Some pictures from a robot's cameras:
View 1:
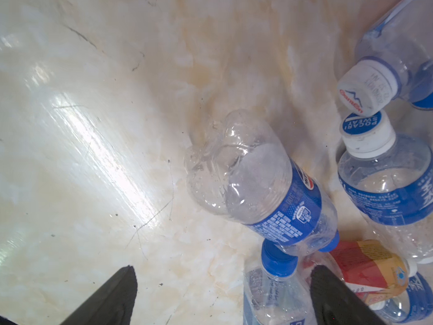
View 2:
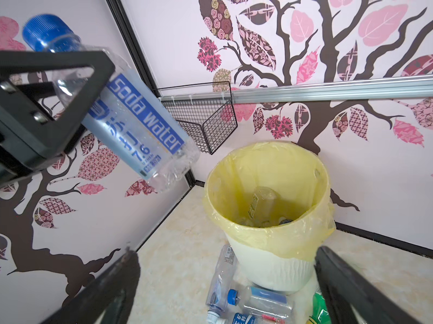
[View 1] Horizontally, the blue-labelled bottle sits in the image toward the right.
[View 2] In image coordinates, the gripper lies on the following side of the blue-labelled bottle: right.
